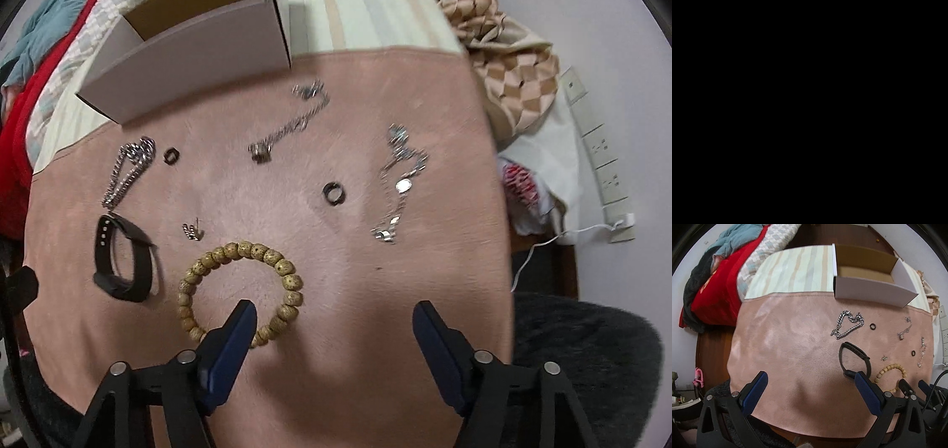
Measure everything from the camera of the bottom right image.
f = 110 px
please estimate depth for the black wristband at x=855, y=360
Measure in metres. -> 0.180 m, roughly.
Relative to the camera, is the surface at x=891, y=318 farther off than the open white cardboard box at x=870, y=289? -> yes
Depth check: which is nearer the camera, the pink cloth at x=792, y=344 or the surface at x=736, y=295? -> The pink cloth at x=792, y=344 is closest.
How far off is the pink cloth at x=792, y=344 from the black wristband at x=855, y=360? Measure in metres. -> I'd say 0.122 m.
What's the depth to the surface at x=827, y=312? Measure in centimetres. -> Approximately 20.5 cm.
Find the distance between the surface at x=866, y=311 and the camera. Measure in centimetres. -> About 19.1 cm.
